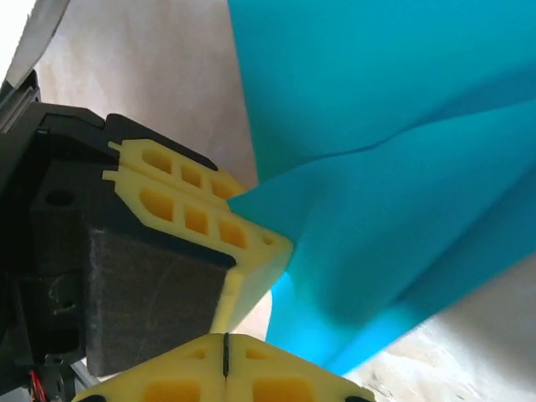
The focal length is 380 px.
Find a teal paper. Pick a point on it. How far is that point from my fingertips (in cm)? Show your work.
Where the fingertips would meet: pixel (228, 354), depth ≈ 9.3 cm
Teal paper: pixel (390, 82), depth ≈ 9.7 cm
Forward = object depth - fingertip depth = 9.7 - 9.3 = 0.4 cm
Right of the fingertips ≈ 4.1 cm
Down from the fingertips ≈ -6.8 cm
Total distance = √(forward² + right² + down²) = √(0.4² + 4.1² + (-6.8)²) = 8.0 cm
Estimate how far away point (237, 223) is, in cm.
11.2
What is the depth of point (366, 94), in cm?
10.2
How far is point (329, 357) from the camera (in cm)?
12.3
